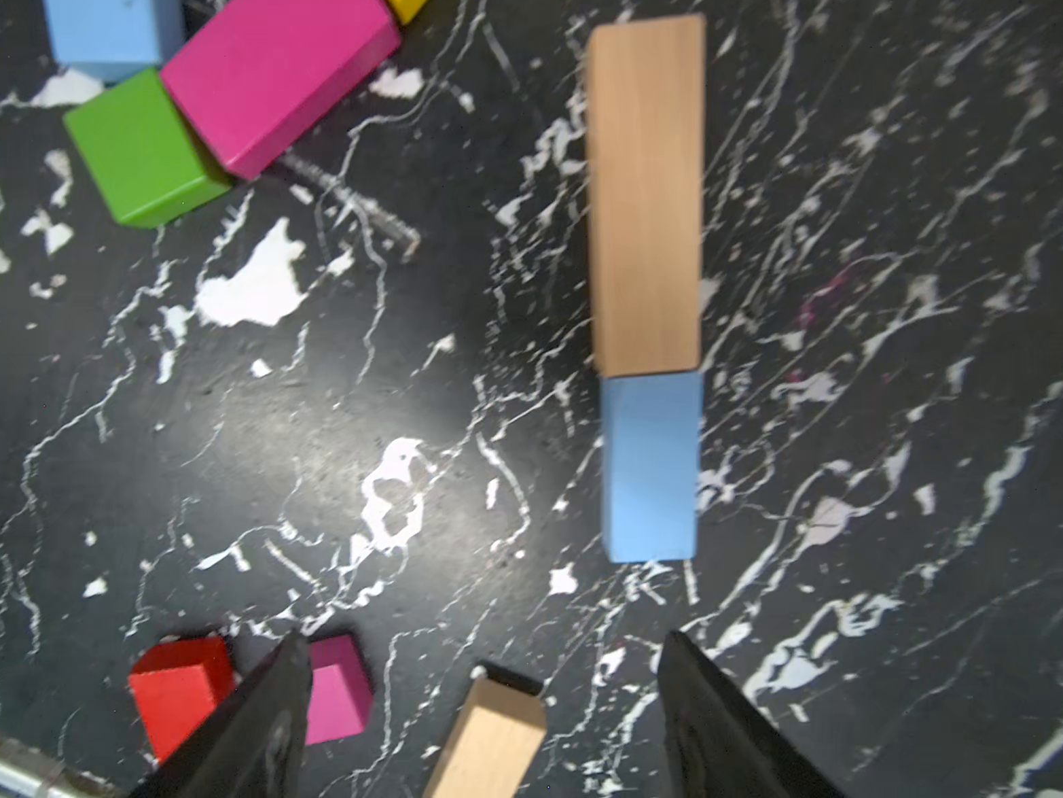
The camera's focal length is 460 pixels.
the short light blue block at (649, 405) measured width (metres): 0.031
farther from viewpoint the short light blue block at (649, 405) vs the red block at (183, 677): red block
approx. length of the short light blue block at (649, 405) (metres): 0.060
